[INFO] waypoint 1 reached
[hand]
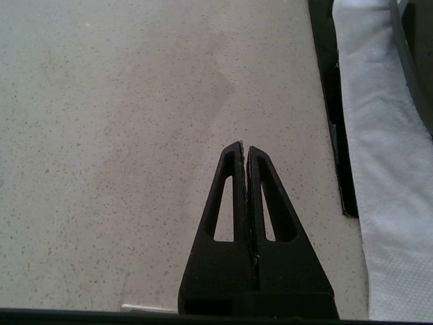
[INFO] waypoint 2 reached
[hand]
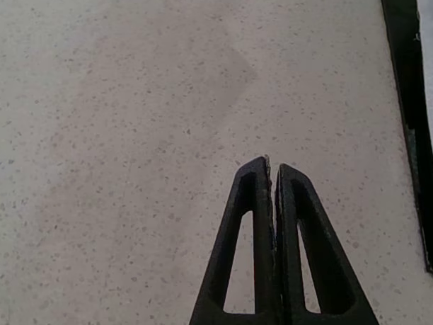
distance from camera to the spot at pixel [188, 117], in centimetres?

35 centimetres.

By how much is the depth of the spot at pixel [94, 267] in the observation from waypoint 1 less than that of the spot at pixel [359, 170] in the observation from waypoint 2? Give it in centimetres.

7 centimetres.

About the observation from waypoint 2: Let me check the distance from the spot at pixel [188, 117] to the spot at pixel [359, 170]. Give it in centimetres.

13 centimetres.

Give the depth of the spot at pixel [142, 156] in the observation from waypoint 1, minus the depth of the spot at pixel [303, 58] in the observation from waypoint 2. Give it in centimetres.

-8 centimetres.

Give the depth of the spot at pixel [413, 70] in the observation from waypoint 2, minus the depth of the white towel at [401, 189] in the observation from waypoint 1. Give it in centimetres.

8 centimetres.

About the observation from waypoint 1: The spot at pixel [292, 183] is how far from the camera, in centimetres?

31 centimetres.

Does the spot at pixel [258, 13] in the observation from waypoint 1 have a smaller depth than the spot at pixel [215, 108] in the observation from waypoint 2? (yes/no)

No.

